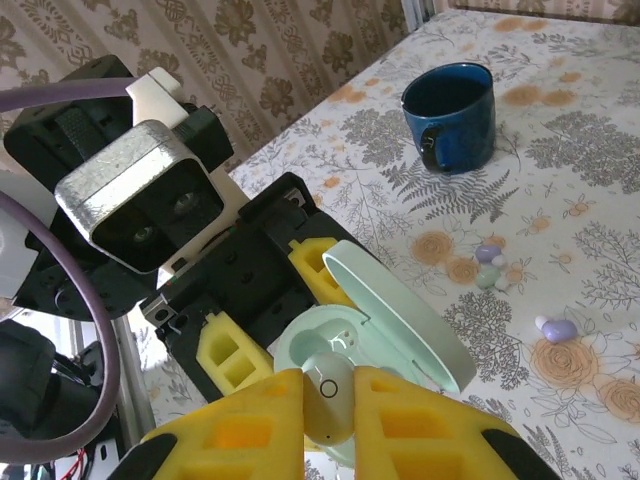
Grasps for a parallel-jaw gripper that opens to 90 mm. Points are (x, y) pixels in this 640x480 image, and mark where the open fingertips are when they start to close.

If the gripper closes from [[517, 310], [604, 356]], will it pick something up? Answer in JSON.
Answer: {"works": false, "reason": "slips"}

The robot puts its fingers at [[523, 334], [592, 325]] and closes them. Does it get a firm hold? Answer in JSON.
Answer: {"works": true}

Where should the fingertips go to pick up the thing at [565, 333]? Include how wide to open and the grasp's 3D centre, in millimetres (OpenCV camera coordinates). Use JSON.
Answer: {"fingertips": [[552, 296], [561, 369]], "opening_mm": 59, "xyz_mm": [176, 69, 291]}

